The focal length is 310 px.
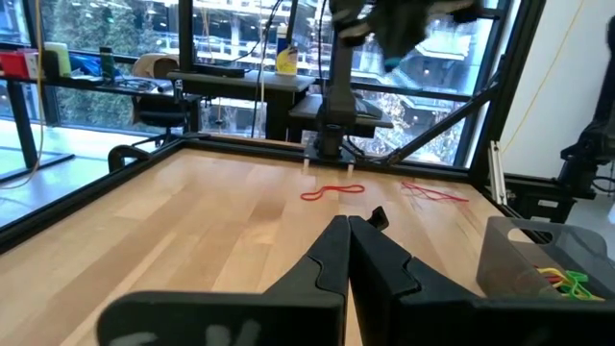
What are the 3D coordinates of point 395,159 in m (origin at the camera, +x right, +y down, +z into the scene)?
(0.211, -0.043, 0.770)

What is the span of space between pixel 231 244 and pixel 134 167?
31.2 centimetres

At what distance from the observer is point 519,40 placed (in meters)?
0.65

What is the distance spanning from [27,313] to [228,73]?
958 millimetres

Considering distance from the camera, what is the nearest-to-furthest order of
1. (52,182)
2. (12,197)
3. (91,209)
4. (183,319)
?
(183,319) → (91,209) → (12,197) → (52,182)

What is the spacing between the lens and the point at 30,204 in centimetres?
231.2

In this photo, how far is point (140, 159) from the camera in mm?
627

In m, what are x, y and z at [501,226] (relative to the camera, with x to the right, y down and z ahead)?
(0.231, 0.060, 0.374)

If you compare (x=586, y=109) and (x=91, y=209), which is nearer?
(x=91, y=209)

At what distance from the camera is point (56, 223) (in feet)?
1.35

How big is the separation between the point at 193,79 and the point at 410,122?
7.743 ft

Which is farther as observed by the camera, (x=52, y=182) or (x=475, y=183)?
(x=52, y=182)

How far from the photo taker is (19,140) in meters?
2.76

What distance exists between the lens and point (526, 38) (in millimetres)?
643

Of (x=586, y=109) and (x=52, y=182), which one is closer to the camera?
(x=586, y=109)

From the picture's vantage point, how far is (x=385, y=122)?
3.368 ft

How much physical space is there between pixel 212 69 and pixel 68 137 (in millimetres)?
3377

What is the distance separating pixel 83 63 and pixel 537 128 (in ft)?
8.31

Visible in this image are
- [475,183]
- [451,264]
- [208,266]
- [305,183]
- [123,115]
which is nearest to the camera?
[208,266]

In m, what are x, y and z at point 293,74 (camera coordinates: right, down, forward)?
(-0.074, -0.453, 1.381)

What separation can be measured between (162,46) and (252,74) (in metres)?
2.57

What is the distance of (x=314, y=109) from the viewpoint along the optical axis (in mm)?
1127

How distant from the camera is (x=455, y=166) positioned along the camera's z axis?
0.81m
